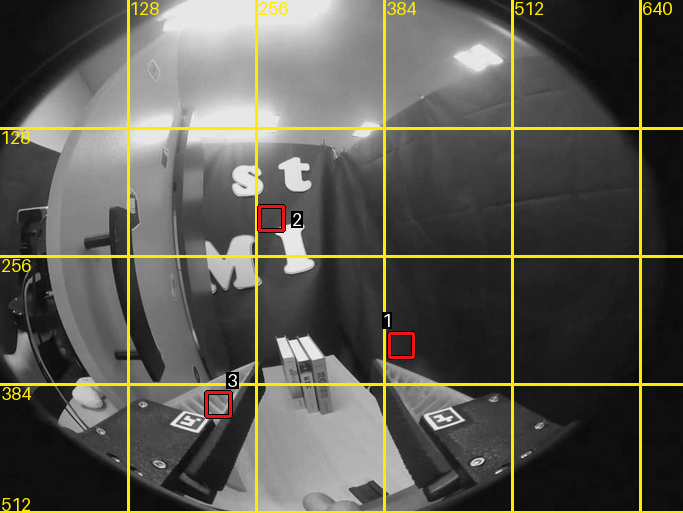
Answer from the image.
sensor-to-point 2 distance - 1137 mm
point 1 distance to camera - 879 mm
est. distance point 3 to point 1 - 929 mm
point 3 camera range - 77 mm
